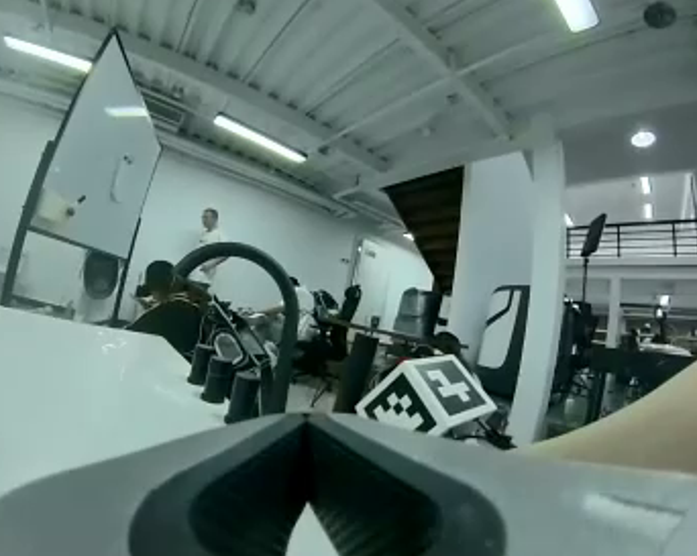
[request] Distance of the surface at (549,70) from the lens (metres)?
[reply] About 1.96 m
[request] How far apart are the surface at (365,153) and the surface at (190,53) in real space, point to point (metres)?
[reply] About 2.32 m
[request] Is the camera more than 5 m away from the surface at (190,53)?
[reply] Nope
